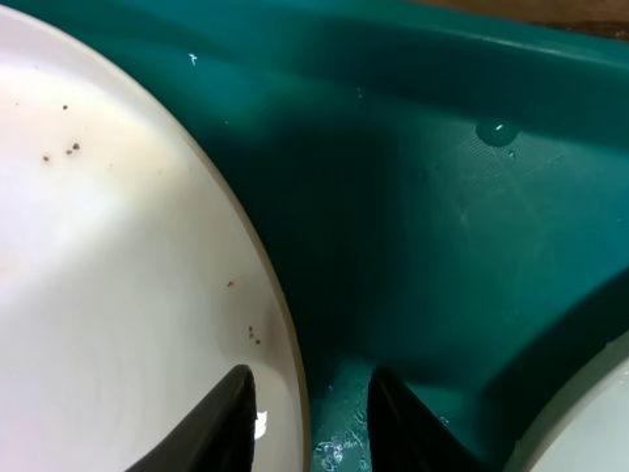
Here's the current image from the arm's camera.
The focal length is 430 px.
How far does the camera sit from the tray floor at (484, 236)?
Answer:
3.9in
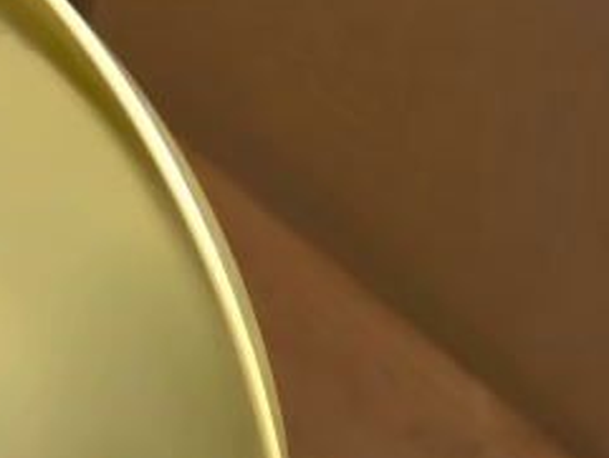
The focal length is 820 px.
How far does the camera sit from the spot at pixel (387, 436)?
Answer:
16.2in
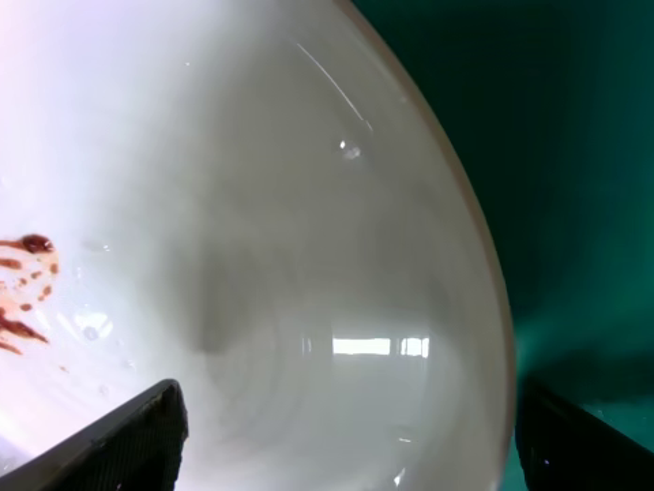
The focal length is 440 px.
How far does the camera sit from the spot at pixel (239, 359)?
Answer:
4.3in
